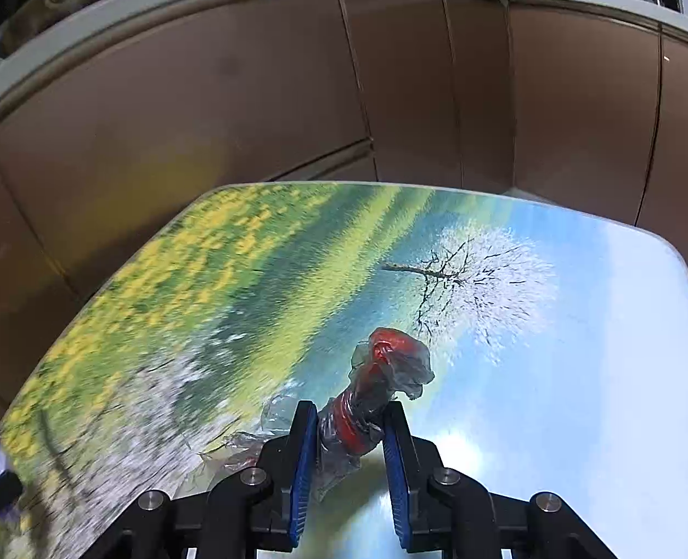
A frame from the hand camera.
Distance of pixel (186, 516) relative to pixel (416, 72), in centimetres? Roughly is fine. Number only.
75
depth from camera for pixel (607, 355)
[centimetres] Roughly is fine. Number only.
15
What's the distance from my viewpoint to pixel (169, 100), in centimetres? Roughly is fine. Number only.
37
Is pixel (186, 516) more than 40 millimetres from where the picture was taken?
Yes.
